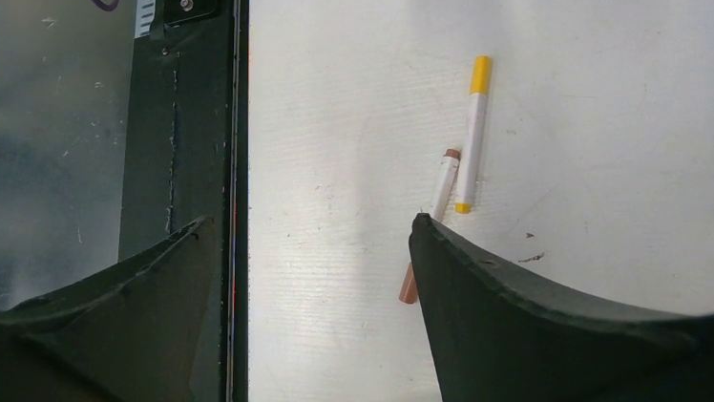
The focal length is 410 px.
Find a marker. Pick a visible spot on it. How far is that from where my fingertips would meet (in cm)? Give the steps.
Where the fingertips would meet: at (312, 225), depth ≈ 14.9 cm
Marker: at (480, 81), depth ≈ 31.6 cm
Forward = object depth - fingertip depth = 31.6 - 14.9 = 16.7 cm
Right of the fingertips ≈ 12.7 cm
Down from the fingertips ≈ -9.1 cm
Straight-line distance = √(forward² + right² + down²) = √(16.7² + 12.7² + (-9.1)²) = 22.9 cm
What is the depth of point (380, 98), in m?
0.35
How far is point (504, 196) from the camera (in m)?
0.31
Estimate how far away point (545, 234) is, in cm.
29.2
